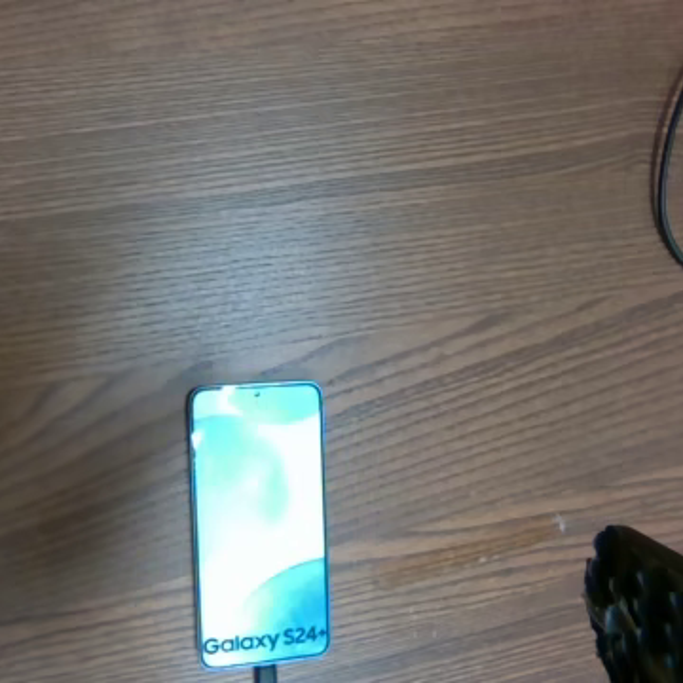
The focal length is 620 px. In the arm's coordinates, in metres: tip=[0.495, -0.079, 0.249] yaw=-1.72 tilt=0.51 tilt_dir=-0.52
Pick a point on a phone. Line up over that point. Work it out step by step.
Phone: pixel (255, 425)
Spot straight below the gripper: (164, 411)
Offset right in the picture ~ 0.049 m
Offset up in the picture ~ -0.007 m
Picture right, in the arm's axes = (cos(yaw), sin(yaw)) = (cos(-1.72), sin(-1.72)) = (-0.149, -0.989)
Picture up, in the arm's axes = (-sin(yaw), cos(yaw)) = (0.989, -0.149)
Move = offset right * picture right + offset up * picture up = 0.049 * (-0.149, -0.989) + (-0.007) * (0.989, -0.149) = (-0.014, -0.047) m
New position = tip + move = (0.495, -0.079) + (-0.014, -0.047) = (0.481, -0.126) m
Length of the move = sqrt((-0.014)**2 + (-0.047)**2) = 0.049 m
Lined up already (within 0.02 m)? 0.049 >= 0.02, so no
